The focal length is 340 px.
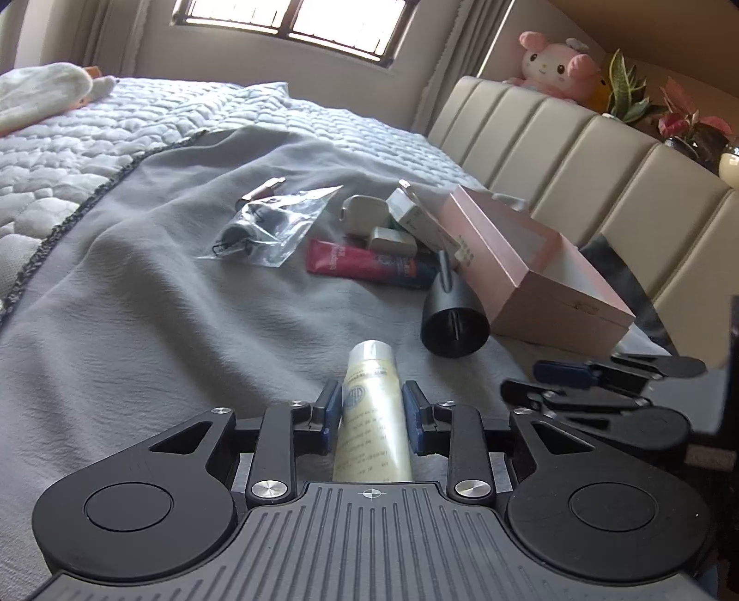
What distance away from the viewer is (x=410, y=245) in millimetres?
312

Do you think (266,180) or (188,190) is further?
(266,180)

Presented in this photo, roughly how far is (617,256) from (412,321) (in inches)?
19.15

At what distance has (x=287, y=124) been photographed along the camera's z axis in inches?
27.06

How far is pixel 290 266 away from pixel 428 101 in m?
2.034

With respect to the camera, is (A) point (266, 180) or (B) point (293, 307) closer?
(B) point (293, 307)

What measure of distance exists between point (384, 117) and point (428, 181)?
169.0 cm

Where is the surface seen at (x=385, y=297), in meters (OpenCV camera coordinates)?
(0.013, -0.006, 0.288)

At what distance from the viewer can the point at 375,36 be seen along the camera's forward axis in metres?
1.705

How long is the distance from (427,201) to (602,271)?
37.9 cm

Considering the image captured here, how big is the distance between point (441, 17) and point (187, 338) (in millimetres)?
2325

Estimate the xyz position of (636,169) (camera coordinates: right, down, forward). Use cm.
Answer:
(51.7, -26.2, 48.3)

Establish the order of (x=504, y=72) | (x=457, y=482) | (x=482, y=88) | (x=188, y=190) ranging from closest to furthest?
(x=457, y=482) < (x=188, y=190) < (x=482, y=88) < (x=504, y=72)

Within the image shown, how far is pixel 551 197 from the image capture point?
68.2cm

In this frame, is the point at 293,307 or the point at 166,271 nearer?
the point at 166,271

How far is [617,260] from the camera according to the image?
50.6 centimetres

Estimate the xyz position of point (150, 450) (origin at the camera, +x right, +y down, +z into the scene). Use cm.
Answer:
(-5.2, 3.5, 6.4)

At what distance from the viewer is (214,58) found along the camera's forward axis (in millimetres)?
1510

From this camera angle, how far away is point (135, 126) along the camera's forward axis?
44.0 centimetres

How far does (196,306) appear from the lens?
17.8 cm

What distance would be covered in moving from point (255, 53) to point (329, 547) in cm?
226.0

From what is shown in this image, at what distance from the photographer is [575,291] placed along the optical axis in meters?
0.278

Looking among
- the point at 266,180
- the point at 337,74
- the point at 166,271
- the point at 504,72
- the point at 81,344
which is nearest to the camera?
the point at 81,344
